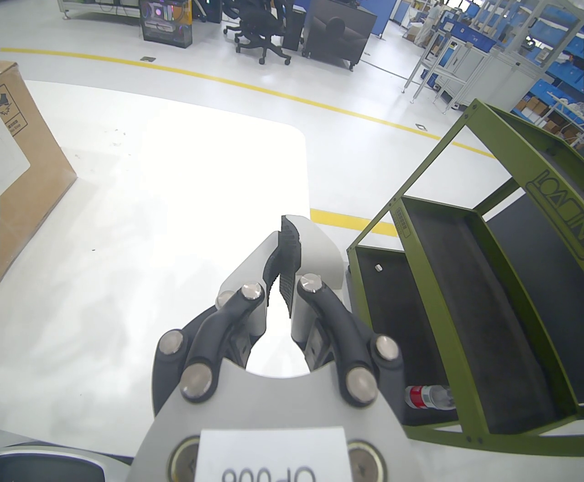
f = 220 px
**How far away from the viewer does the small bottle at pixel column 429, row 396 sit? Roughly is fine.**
Maybe 63 cm.

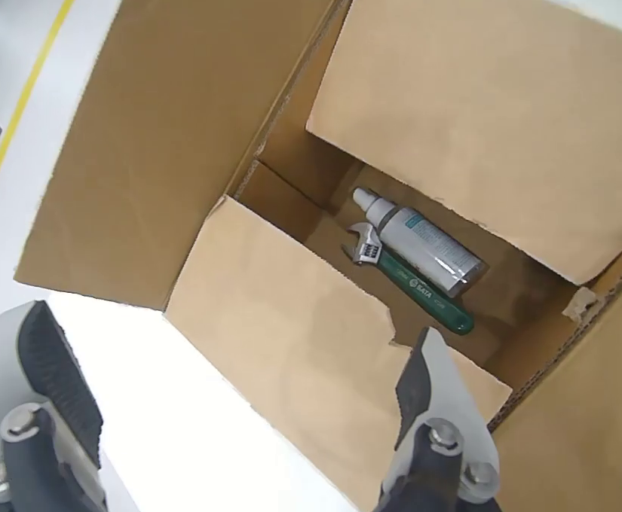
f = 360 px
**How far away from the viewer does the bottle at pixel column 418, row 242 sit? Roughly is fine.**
Maybe 36 cm.

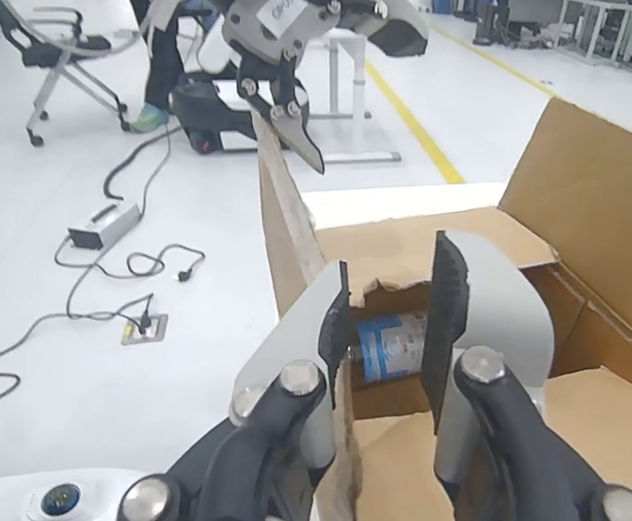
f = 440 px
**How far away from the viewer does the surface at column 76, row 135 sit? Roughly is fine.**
Maybe 255 cm.

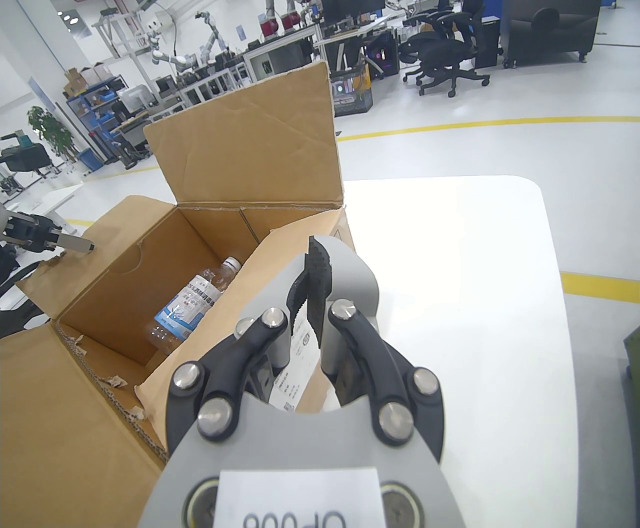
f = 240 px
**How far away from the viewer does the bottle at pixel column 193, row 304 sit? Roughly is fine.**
Maybe 37 cm.

